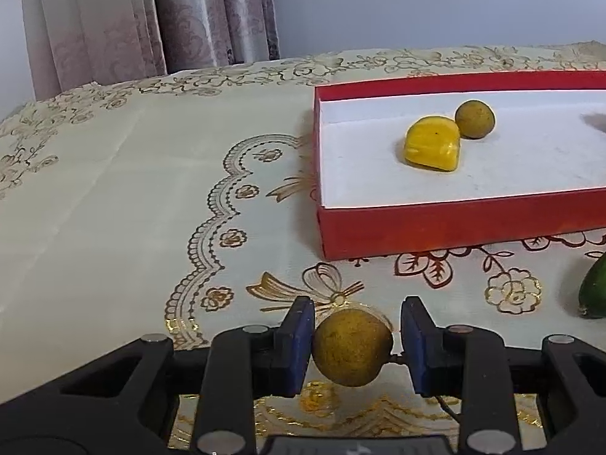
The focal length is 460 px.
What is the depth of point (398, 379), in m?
0.185
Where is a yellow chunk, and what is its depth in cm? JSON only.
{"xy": [434, 136], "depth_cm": 31.4}
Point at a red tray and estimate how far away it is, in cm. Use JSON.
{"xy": [550, 172], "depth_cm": 31.2}
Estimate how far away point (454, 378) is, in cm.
9.6
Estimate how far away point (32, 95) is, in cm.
75.0
